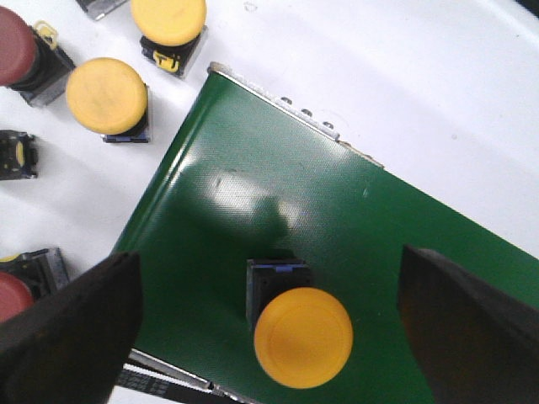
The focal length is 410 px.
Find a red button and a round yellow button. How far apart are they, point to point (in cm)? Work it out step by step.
Red button: pixel (18, 44), depth ~ 19.9 cm
Round yellow button: pixel (171, 23), depth ~ 21.4 cm
Difference in the image plane ~ 7.1 cm
Depth difference = 21.4 - 19.9 = 1.5 cm
Distance = sqrt(difference in the image plane**2 + depth difference**2) = sqrt(7.1**2 + 1.5**2) = 7.3 cm
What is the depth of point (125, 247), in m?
0.218
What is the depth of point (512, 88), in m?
0.328
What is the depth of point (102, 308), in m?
0.086
